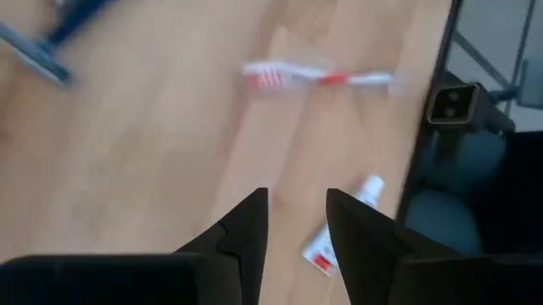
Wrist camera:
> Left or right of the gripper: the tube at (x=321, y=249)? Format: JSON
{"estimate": "right"}
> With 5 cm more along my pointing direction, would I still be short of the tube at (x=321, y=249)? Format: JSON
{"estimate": true}
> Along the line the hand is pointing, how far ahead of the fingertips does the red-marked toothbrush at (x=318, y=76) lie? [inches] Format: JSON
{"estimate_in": 6.0}
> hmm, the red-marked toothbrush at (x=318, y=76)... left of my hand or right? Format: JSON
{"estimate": "right"}
